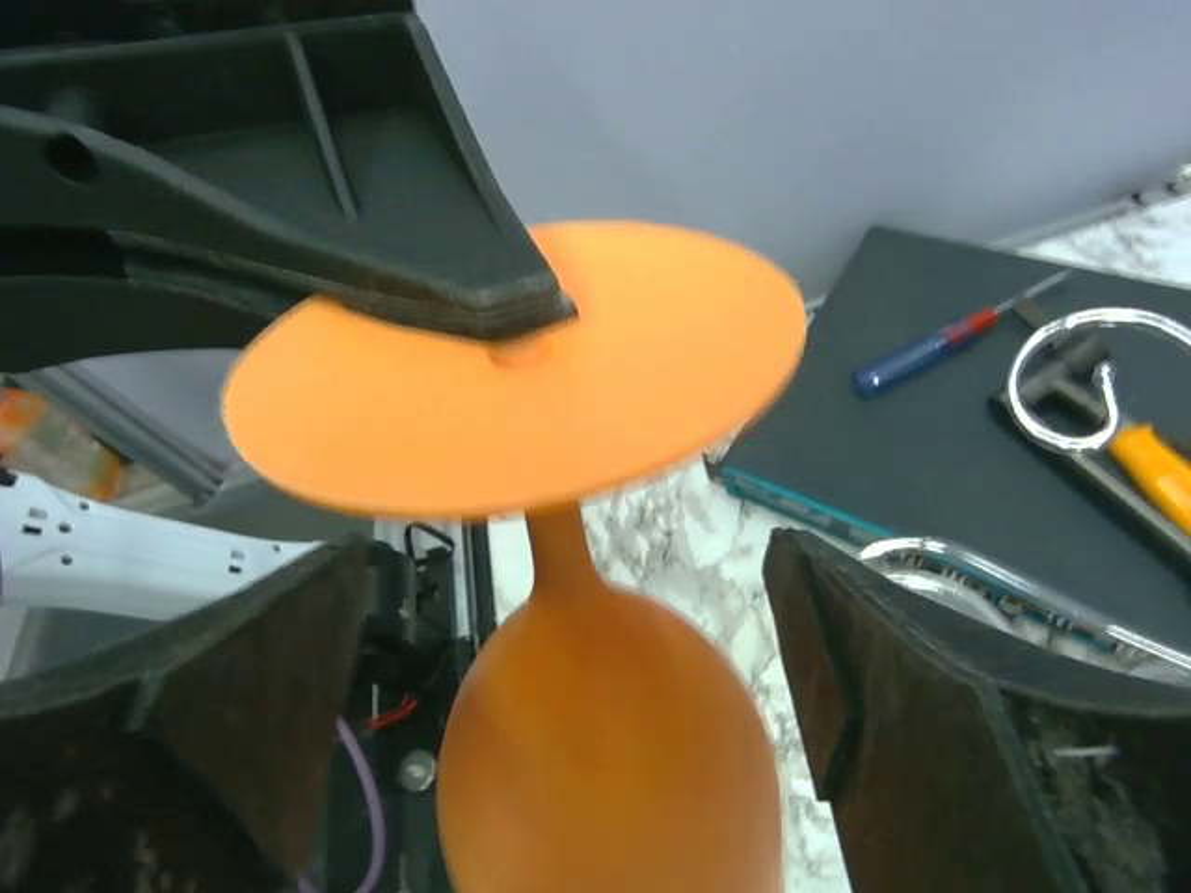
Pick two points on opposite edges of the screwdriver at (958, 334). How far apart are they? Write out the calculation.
Actual size ~ 19.4 cm
Opposite edges: (854, 389), (1067, 278)
Size in the image = sqrt((1067 - 854)**2 + (389 - 278)**2) = 240 px
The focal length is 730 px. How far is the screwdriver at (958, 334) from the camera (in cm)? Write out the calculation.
Depth = focal length * actual size / size in the image = 730 * 19.4 / 240 = 59.0 cm
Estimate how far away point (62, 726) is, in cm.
6.4
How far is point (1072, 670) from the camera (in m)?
0.078
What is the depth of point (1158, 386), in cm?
50.9
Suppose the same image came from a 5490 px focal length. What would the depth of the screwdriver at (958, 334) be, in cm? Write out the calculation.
Depth = focal length * actual size / size in the image = 5490 * 19.4 / 240 = 443.8 cm
